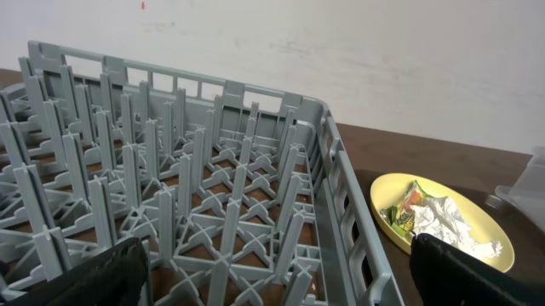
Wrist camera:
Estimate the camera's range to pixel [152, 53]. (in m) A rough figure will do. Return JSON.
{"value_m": 0.54}

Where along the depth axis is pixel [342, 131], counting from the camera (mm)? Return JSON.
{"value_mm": 607}

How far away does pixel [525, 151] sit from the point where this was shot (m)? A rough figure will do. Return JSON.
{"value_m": 0.72}

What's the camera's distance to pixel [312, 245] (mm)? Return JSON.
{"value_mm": 311}

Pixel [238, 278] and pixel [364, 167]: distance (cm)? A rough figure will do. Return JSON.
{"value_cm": 33}

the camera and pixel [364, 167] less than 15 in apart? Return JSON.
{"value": false}

